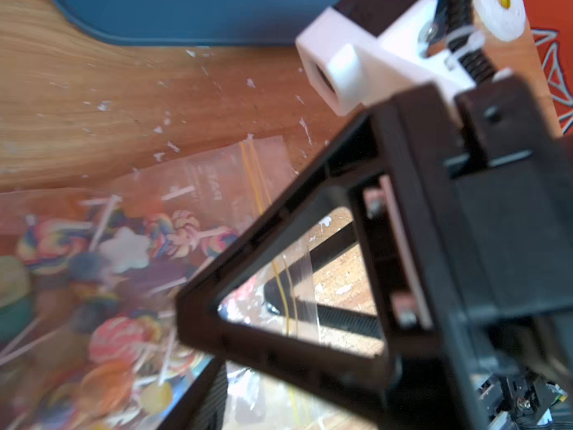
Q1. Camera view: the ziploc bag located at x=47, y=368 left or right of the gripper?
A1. I'd say left.

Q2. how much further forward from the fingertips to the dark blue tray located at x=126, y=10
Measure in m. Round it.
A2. It's 0.16 m.

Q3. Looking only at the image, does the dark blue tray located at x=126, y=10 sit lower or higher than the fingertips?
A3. In the image, the dark blue tray located at x=126, y=10 appears higher than the fingertips.

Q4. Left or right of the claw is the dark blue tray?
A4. Looks like left.

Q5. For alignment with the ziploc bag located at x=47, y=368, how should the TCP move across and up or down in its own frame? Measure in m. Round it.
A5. You'd move 0.12 m to the left and 0.03 m down.

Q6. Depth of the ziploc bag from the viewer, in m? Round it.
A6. About 0.13 m from the camera.

